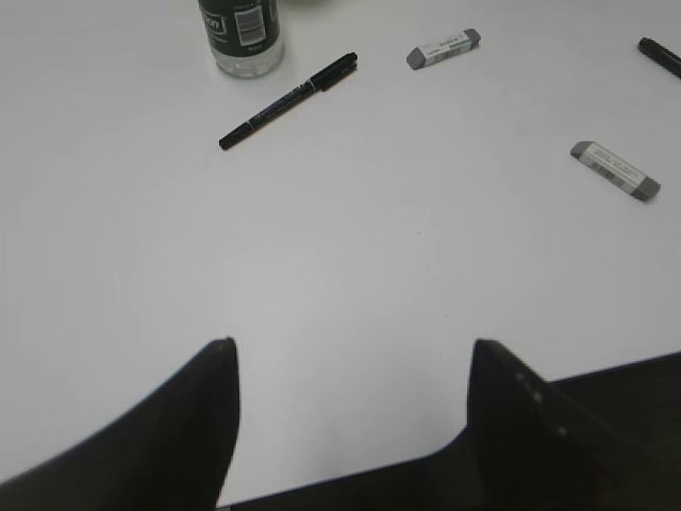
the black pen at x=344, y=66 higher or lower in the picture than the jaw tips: higher
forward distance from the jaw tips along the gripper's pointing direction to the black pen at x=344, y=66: 362 millimetres
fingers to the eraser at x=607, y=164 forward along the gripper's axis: 287 millimetres
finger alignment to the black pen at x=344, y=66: 3 millimetres to the left and 47 millimetres up
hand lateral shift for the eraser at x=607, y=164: 194 millimetres to the right
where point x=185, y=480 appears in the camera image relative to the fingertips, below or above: below
